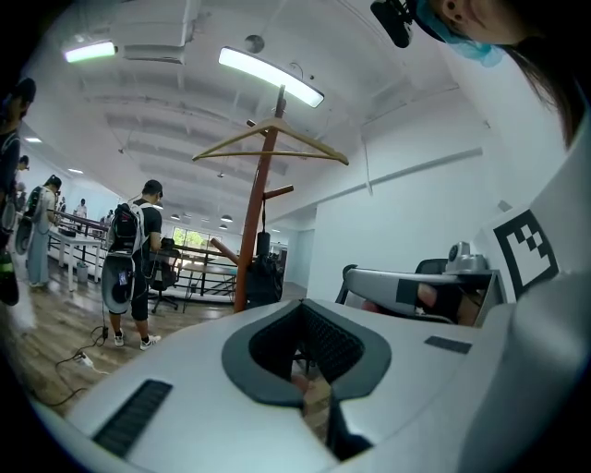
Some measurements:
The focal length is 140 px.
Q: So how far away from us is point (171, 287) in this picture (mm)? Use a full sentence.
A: The z-distance from the camera to point (171, 287) is 2055 millimeters.
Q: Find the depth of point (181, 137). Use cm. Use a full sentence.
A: The distance from the camera to point (181, 137) is 224.4 centimeters.
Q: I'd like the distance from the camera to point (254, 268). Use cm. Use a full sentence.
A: Relative to the camera, point (254, 268) sits at a depth of 29.5 centimeters.
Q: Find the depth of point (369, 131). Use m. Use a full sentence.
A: The camera sees point (369, 131) at a depth of 1.562 meters.
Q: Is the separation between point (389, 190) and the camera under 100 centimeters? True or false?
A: False
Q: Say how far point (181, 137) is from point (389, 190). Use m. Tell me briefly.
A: Straight-line distance, point (181, 137) to point (389, 190): 4.126 meters.
